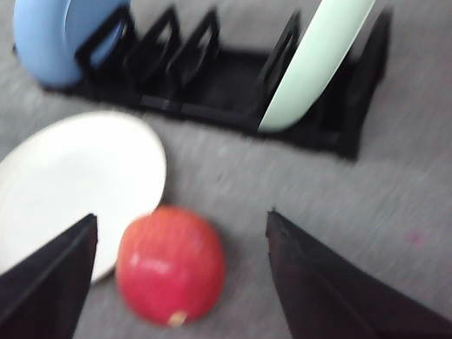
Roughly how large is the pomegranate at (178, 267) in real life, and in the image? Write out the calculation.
True size ≈ 7.3 cm
Edges: (118, 257), (224, 275)
Apparent size = √((224 - 118)² + (275 - 257)²) = 108 px
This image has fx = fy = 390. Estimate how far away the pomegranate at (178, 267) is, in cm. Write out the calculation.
Distance = focal length × true size / apparent size = 390 × 7.3 / 108 = 26.4 cm
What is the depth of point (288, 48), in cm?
39.1
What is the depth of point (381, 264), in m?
0.279
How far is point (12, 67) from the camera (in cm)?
60.0
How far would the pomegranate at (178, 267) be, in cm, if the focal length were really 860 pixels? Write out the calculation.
Distance = focal length × true size / apparent size = 860 × 7.3 / 108 = 58.1 cm
